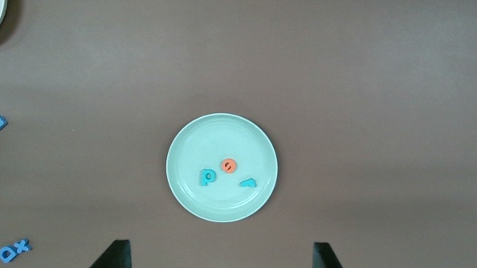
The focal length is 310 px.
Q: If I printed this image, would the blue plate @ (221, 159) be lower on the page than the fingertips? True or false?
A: False
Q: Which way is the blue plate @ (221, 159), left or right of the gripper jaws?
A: left
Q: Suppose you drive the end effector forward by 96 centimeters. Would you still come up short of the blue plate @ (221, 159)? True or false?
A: False
